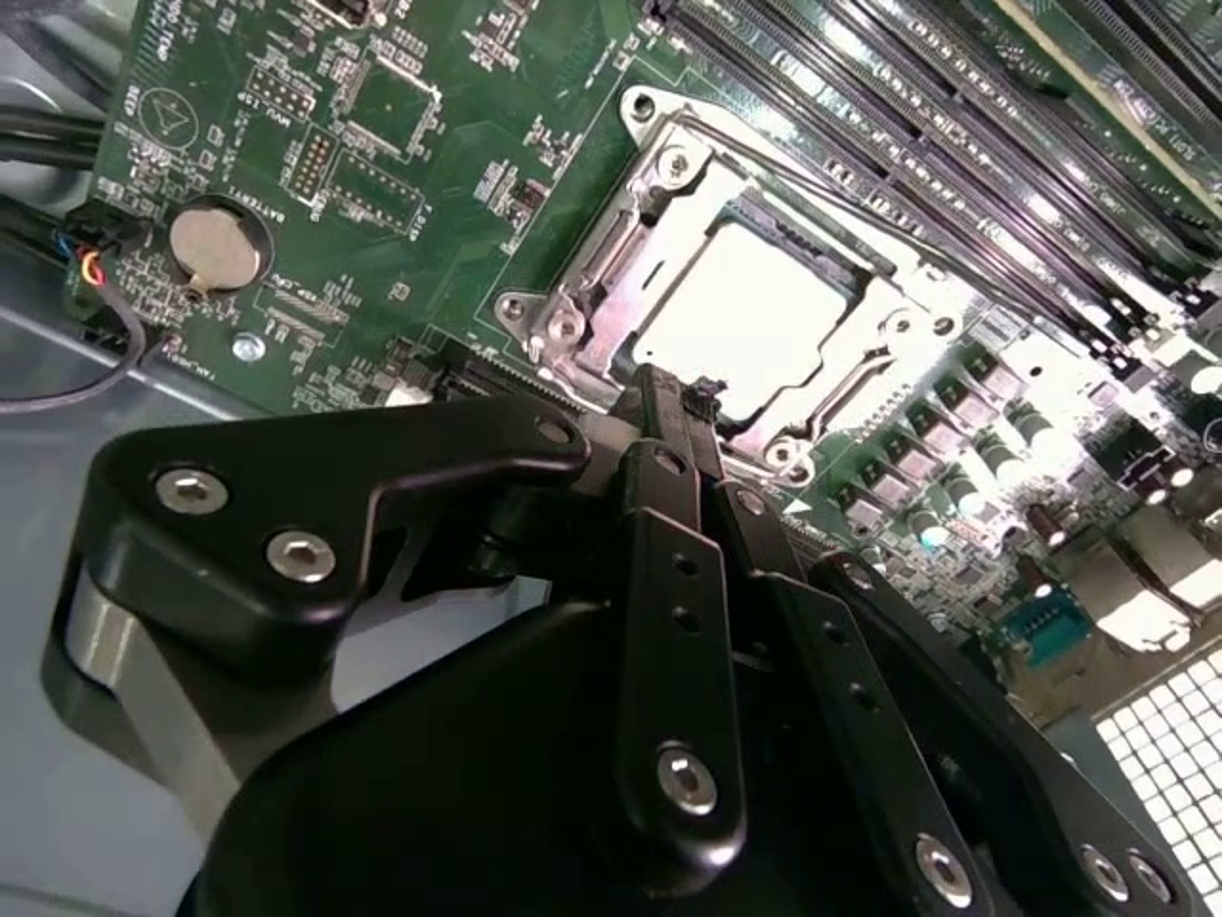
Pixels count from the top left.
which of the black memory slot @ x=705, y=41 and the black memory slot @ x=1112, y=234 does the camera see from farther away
The black memory slot @ x=1112, y=234

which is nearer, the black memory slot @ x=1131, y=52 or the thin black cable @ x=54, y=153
The black memory slot

